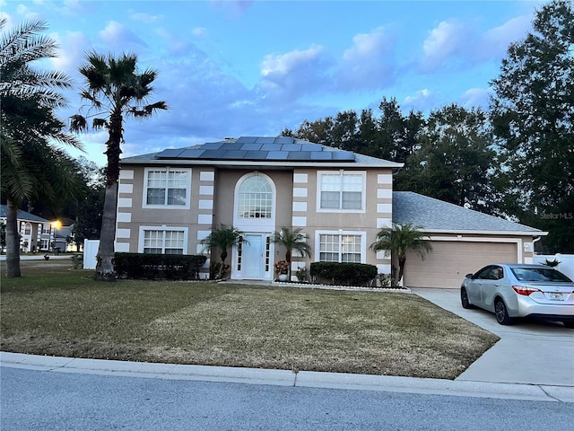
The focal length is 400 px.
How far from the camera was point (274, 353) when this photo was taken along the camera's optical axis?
20.5 ft

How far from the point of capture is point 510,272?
9.58 m

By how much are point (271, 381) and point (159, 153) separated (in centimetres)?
1572

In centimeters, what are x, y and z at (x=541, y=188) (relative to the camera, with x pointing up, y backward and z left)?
(190, -2806, -1767)

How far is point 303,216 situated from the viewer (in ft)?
58.6

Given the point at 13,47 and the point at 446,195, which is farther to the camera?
the point at 446,195

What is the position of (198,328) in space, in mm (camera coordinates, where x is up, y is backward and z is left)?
(-2169, -7781, 1702)

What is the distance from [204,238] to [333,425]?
14.7 metres

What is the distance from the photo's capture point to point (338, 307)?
1077 cm

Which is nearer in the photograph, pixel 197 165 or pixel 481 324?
pixel 481 324

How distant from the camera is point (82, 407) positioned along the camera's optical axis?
14.0ft

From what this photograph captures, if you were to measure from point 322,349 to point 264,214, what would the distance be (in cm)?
1247

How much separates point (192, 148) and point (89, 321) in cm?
1299

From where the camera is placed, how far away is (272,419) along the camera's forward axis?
13.3 ft

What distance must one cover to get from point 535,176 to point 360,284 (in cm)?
1842

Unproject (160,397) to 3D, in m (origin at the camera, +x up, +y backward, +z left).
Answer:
(-2.06, -4.58, 1.44)

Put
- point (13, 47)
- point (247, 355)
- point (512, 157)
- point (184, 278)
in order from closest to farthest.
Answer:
point (247, 355), point (13, 47), point (184, 278), point (512, 157)

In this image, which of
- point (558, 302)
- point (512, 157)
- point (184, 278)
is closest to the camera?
point (558, 302)

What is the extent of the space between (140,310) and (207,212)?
9.11 m

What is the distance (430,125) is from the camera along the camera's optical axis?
38.4 m

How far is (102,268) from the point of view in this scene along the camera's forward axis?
51.1ft

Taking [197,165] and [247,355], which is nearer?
[247,355]

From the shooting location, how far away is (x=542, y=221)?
2748cm
